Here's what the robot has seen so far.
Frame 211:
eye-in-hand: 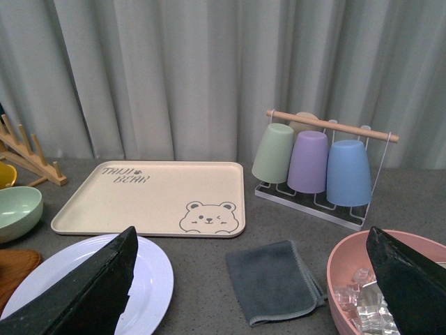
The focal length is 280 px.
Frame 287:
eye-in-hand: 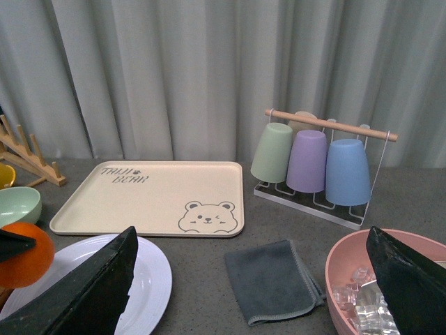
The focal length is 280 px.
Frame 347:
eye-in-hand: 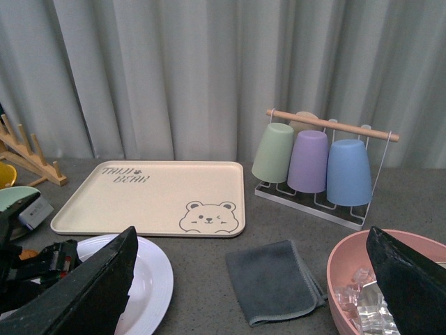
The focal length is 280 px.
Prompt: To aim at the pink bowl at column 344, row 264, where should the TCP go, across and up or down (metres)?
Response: right: 0.162 m; down: 0.237 m

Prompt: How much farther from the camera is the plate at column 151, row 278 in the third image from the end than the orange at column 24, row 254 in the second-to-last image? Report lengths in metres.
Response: 0.090 m

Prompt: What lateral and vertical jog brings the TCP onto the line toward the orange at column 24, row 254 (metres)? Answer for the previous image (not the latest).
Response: left: 0.243 m; down: 0.179 m

